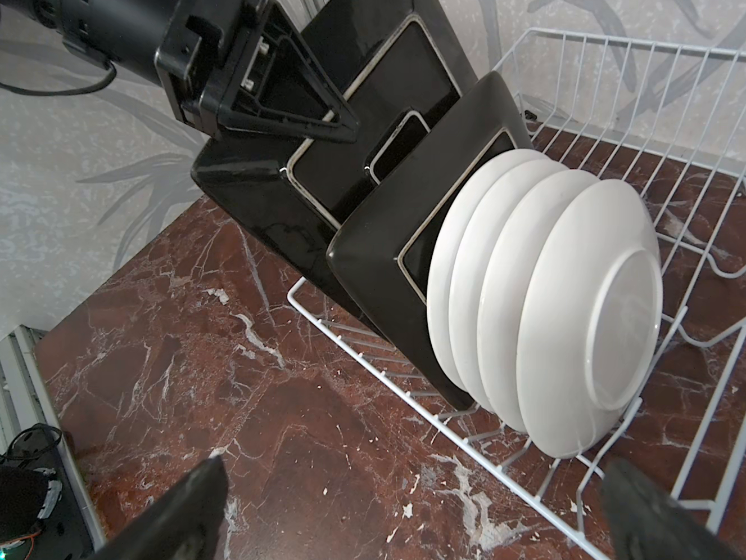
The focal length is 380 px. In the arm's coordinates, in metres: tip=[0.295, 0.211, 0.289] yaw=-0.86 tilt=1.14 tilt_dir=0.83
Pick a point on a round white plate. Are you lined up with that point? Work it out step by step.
Round white plate: pixel (529, 173)
Where the gripper would land, going straight down: (491, 543)
Gap right in the image ≈ 0.068 m
Gap up in the image ≈ 0.199 m
Image right, in the arm's axes = (cos(yaw), sin(yaw)) = (cos(-0.86), sin(-0.86)) = (0.652, -0.758)
Image up, in the arm's axes = (-sin(yaw), cos(yaw)) = (0.758, 0.652)
Move = gap right × image right + gap up × image up = 0.068 × (0.652, -0.758) + 0.199 × (0.758, 0.652) = (0.195, 0.078) m
Goal = tip + move = (0.295, 0.211) + (0.195, 0.078) = (0.490, 0.289) m
Distance to move = √(0.195² + 0.078²) = 0.210 m
Lined up (within 0.02 m)? 0.210 ≥ 0.02, so no
